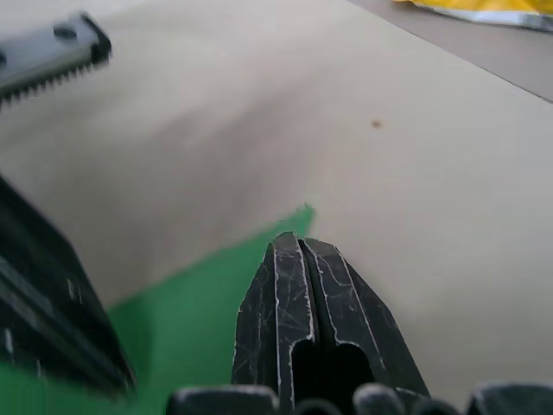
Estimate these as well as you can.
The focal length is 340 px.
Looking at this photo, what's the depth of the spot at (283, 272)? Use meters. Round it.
Approximately 0.07 meters.
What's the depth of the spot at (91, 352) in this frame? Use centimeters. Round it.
The spot at (91, 352) sits about 7 centimeters away.
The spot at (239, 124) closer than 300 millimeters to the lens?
yes
